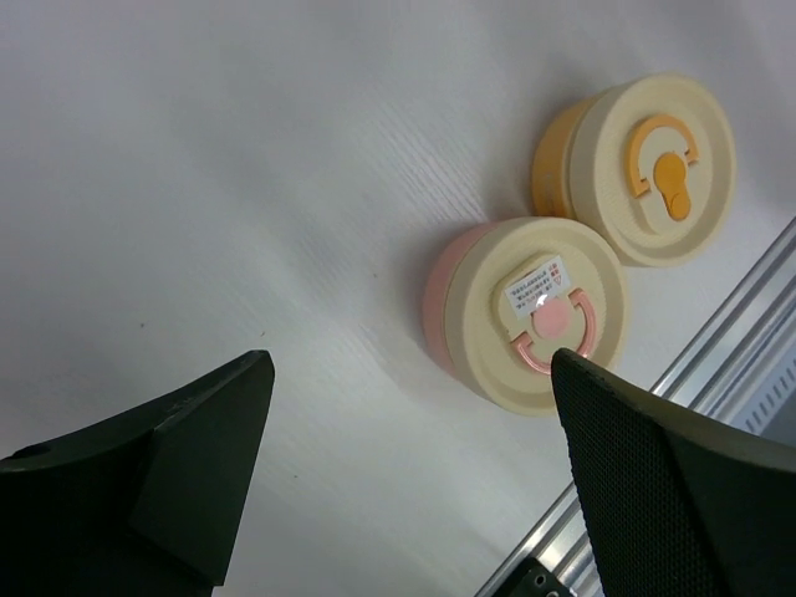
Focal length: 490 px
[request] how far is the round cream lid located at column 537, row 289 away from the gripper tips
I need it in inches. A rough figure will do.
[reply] 6 in
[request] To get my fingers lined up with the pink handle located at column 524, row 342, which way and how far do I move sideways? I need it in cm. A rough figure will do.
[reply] right 7 cm
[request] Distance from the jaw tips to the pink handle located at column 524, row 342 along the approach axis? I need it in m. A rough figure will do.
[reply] 0.08 m
